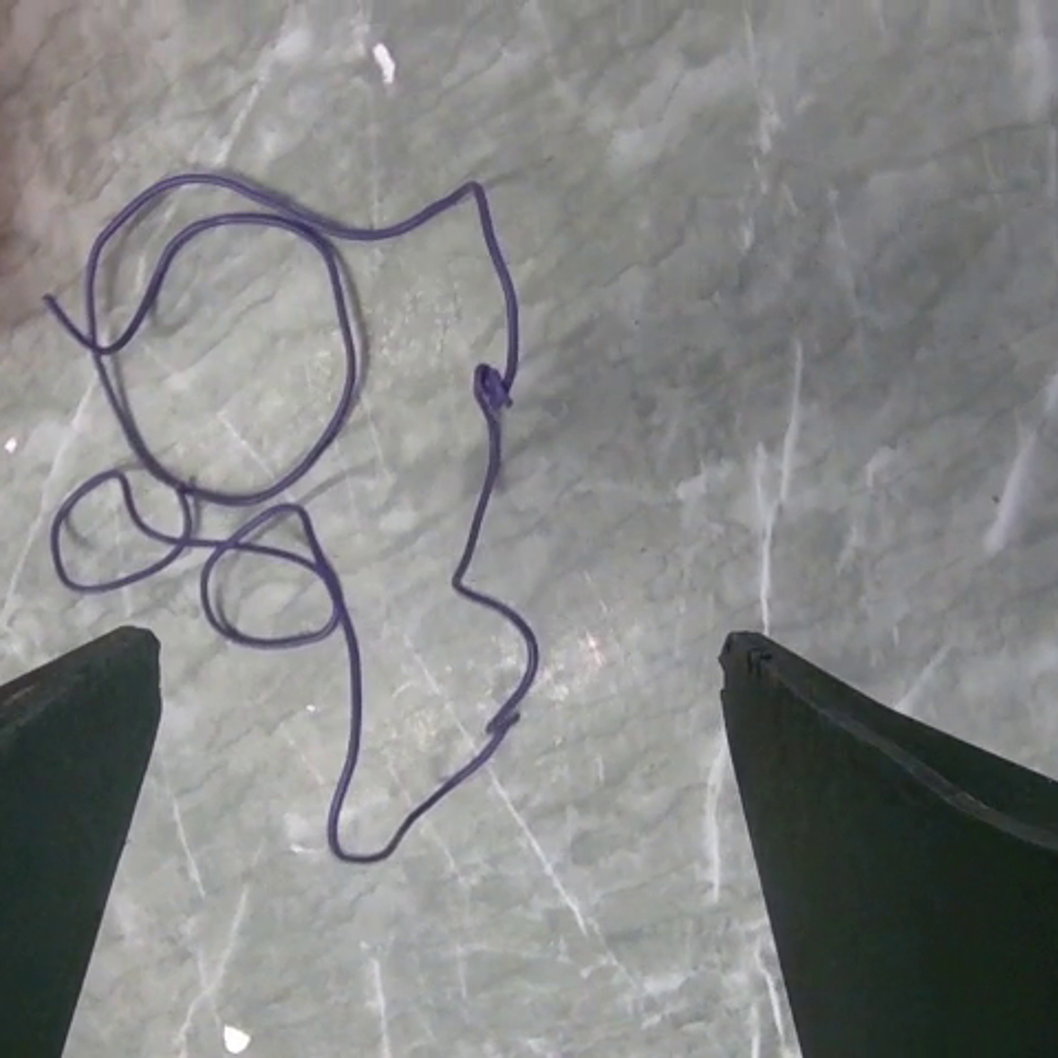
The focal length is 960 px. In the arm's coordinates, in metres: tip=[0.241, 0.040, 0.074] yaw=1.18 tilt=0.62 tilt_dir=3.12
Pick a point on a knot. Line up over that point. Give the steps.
Knot: pixel (490, 384)
Going straight down, the gripper lands at: (525, 522)
Error right in the picture ~ -0.007 m
Error up in the picture ~ 0.031 m
Picture right, in the arm's axes = (cos(yaw), sin(yaw)) = (cos(1.18), sin(1.18)) = (0.381, 0.925)
Picture up, in the arm's axes = (-sin(yaw), cos(yaw)) = (-0.925, 0.381)
Move = error right * picture right + error up * picture up = -0.007 * (0.381, 0.925) + 0.031 * (-0.925, 0.381) = (-0.031, 0.005) m
New position = tip + move = (0.241, 0.040) + (-0.031, 0.005) = (0.210, 0.045) m
Distance to move = sqrt((-0.031)**2 + 0.005**2) = 0.031 m
Already lined up (within 0.02 m)? 0.031 >= 0.02, so no
